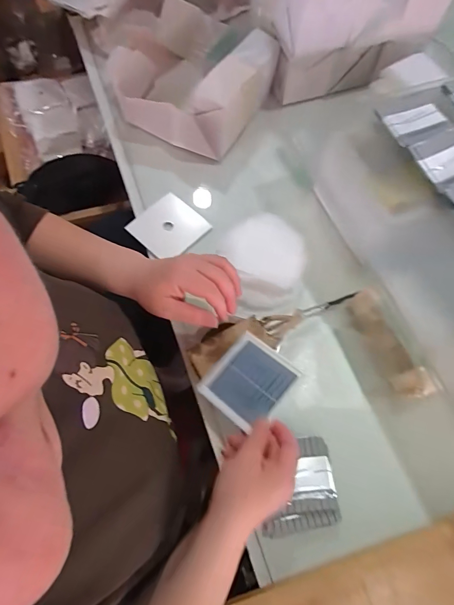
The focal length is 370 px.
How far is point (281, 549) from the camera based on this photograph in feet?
1.355

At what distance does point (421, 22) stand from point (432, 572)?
80.9cm

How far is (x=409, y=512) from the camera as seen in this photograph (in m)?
0.427

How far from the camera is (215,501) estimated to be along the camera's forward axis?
34.7 cm

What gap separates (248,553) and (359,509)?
0.457 ft

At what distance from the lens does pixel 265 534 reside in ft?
1.357

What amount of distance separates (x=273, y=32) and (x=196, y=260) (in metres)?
0.518

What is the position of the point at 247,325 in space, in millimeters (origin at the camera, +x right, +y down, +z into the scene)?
(27, 31, 482)

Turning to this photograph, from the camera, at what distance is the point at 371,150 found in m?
0.520

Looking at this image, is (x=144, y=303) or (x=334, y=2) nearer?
(x=144, y=303)

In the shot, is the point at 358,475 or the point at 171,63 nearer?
the point at 358,475

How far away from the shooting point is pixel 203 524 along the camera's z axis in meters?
0.337

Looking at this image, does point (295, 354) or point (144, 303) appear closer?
point (144, 303)

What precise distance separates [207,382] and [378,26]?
653 millimetres

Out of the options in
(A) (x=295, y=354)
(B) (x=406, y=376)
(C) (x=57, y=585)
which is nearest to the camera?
(C) (x=57, y=585)

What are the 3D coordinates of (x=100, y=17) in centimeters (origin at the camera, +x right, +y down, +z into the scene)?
(-25.1, -56.8, 73.2)

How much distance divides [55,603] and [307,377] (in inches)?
14.17

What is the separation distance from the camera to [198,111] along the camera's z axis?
1.962ft

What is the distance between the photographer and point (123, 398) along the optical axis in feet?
1.122

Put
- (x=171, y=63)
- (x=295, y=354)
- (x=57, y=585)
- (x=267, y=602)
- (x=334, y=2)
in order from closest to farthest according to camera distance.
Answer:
1. (x=57, y=585)
2. (x=267, y=602)
3. (x=295, y=354)
4. (x=334, y=2)
5. (x=171, y=63)

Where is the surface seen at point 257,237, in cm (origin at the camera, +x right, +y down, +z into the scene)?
(4.8, -10.2, 57.7)

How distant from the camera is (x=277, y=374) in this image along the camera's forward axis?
435 millimetres

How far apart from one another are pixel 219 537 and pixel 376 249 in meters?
0.369
